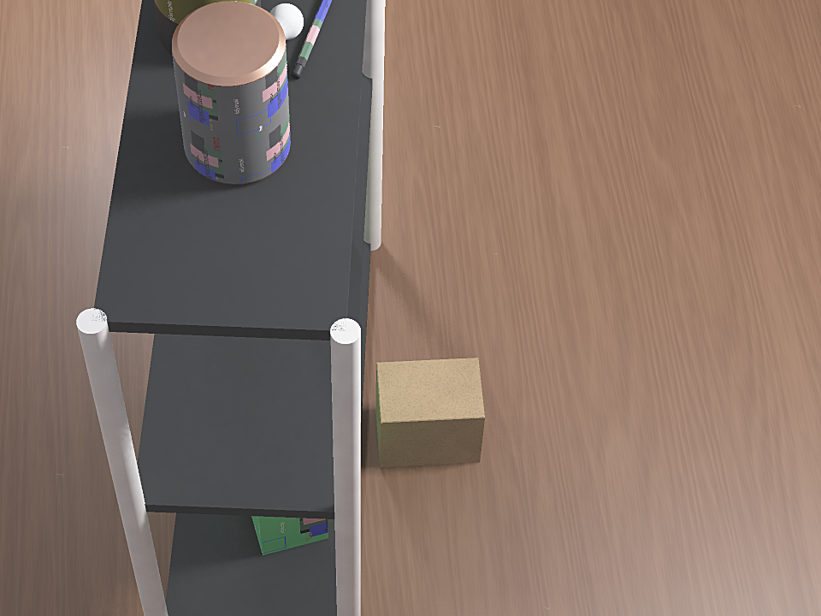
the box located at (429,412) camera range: 1.66 metres
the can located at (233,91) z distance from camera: 1.17 metres
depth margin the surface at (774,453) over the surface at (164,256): 0.52 metres
